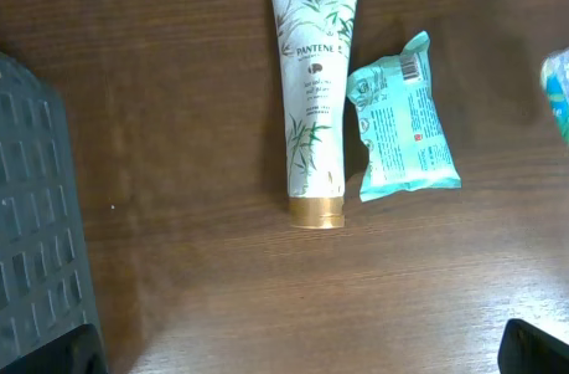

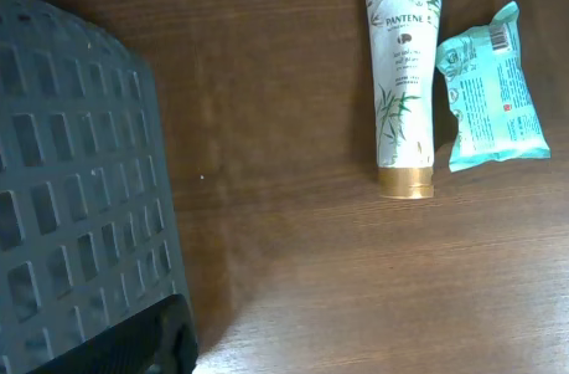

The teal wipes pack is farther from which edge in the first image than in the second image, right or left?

right

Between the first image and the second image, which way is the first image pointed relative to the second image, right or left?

right

